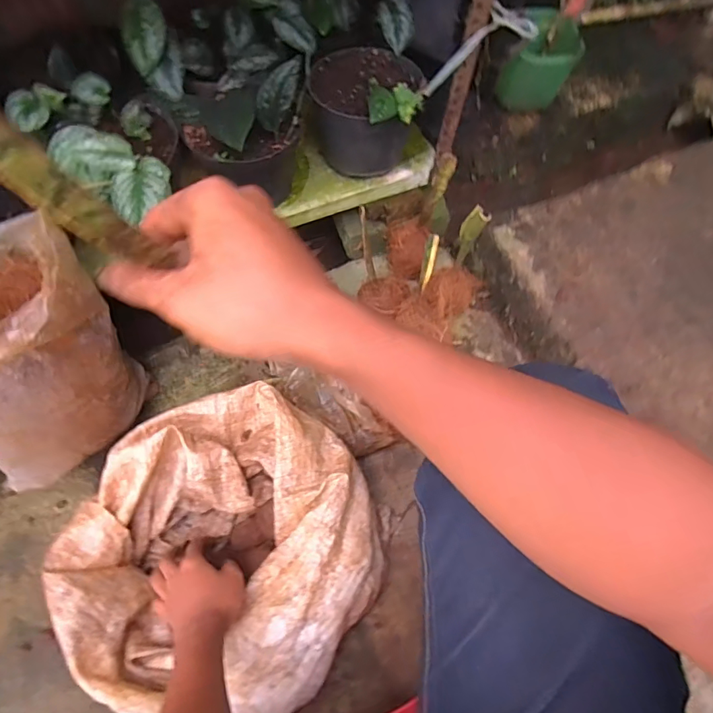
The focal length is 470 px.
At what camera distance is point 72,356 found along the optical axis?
1.853 ft

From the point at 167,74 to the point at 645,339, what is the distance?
0.905 metres

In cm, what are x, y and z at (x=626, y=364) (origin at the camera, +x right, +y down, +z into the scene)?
(48.8, 1.4, 85.2)

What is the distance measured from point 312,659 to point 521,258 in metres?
0.790

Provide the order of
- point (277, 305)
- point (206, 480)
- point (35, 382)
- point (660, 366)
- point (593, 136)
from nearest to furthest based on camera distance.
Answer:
point (277, 305)
point (35, 382)
point (206, 480)
point (660, 366)
point (593, 136)

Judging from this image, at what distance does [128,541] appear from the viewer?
24.31 inches

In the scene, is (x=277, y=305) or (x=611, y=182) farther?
(x=611, y=182)

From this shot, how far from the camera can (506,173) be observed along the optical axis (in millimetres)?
1151

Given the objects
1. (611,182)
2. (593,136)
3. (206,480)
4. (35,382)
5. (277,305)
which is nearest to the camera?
(277,305)

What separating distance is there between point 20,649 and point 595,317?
3.452 ft

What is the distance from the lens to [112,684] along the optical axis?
20.92 inches

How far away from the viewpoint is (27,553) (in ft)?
2.250

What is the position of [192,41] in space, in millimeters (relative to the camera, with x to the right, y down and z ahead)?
(-244, -469, 701)

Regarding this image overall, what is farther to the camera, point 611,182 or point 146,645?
point 611,182

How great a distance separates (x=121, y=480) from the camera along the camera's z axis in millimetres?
612

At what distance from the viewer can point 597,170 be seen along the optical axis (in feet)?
4.162

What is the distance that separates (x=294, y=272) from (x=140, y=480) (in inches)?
19.70

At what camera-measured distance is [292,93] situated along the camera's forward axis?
2.069ft

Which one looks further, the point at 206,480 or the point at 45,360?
the point at 206,480

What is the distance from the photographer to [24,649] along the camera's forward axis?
636 mm

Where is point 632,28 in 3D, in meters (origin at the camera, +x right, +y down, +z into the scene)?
(0.720, -0.857, 1.232)

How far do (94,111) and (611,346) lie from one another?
917 millimetres

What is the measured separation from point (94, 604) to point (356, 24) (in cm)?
93.9
